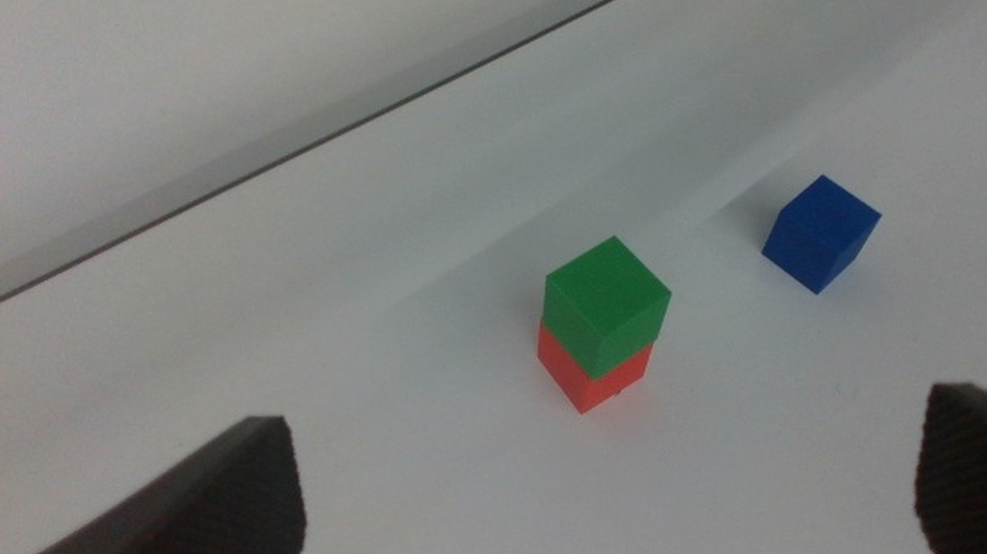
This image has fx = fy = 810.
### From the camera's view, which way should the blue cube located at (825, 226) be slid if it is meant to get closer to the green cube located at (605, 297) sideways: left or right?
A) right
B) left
B

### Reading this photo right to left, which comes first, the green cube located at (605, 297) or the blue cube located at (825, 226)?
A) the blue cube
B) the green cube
A

